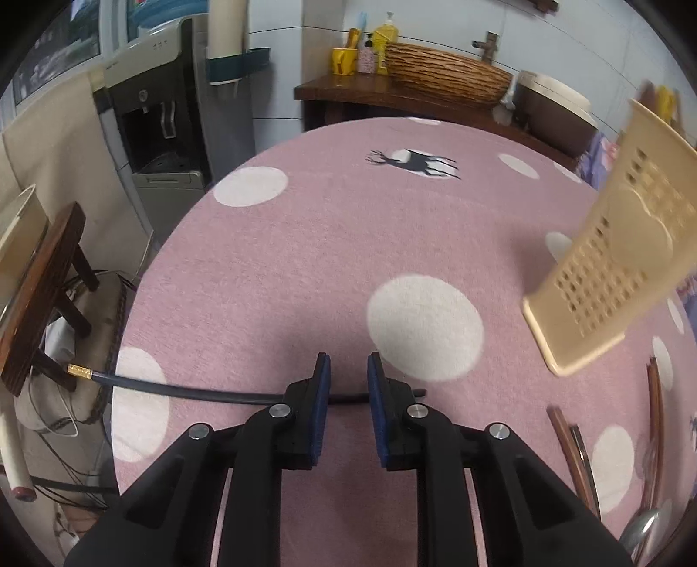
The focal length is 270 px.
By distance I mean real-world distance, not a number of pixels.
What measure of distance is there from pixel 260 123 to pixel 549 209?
80.7 cm

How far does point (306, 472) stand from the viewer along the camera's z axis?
9.9 cm

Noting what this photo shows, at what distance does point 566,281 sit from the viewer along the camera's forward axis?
0.388 ft

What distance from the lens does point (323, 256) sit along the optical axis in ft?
0.570

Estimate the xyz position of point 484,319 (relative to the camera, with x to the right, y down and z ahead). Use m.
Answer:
(0.085, 0.017, 0.152)

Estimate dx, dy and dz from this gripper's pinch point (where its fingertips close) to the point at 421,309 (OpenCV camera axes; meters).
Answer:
(0.043, -0.025, 0.024)

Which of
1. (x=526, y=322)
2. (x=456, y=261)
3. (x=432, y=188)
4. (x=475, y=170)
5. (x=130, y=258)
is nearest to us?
(x=526, y=322)

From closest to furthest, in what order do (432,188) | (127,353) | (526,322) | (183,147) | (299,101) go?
(127,353) < (526,322) < (432,188) < (183,147) < (299,101)

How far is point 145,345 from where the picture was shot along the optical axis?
0.125 metres

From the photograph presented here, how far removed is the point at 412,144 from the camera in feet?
0.985

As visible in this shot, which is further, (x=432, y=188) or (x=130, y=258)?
(x=130, y=258)

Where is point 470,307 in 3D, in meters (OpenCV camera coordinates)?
(0.076, 0.009, 0.157)

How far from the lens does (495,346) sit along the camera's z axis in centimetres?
14.1

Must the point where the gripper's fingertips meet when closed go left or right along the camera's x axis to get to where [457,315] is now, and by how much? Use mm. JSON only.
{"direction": "right", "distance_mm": 66}

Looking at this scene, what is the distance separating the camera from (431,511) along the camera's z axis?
4.2 cm

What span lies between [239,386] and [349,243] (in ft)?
0.379

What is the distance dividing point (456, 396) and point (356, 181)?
7.67 inches

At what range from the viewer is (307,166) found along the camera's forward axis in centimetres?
24.4

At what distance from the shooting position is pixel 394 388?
94 millimetres

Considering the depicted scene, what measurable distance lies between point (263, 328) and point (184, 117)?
610mm

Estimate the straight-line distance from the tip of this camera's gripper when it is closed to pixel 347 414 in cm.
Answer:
2.6

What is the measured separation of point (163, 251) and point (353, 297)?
0.498 ft

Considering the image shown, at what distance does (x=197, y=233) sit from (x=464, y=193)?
247mm

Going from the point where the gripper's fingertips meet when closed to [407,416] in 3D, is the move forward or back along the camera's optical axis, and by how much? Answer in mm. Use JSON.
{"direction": "back", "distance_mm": 55}

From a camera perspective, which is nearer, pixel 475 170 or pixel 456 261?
pixel 456 261

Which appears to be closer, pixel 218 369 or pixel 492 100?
pixel 218 369

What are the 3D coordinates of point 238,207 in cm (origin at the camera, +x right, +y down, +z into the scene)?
(-9.2, -7.1, 20.1)
